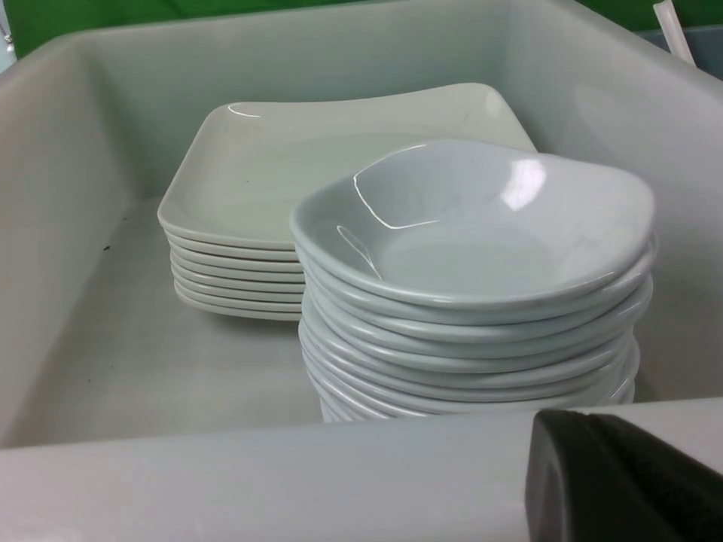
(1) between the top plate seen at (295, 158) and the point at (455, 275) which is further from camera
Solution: top plate seen at (295, 158)
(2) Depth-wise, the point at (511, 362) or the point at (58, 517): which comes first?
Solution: point at (58, 517)
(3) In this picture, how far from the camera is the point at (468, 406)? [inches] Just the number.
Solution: 9.0
